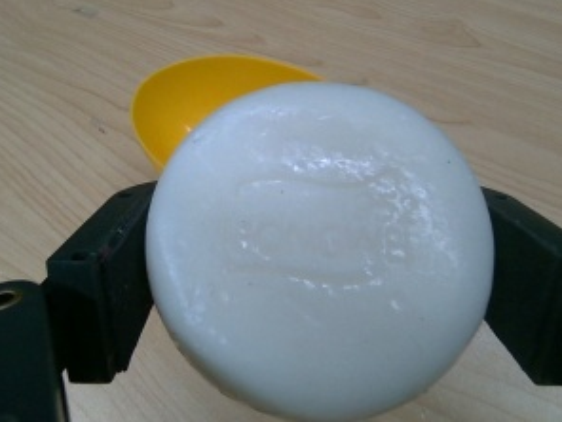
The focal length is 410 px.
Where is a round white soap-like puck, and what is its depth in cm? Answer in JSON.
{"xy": [319, 246], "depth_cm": 6.9}
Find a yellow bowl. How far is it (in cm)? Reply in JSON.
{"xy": [204, 99], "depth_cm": 21.0}
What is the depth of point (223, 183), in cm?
7.3
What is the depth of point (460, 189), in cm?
7.4
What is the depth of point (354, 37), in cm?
27.6
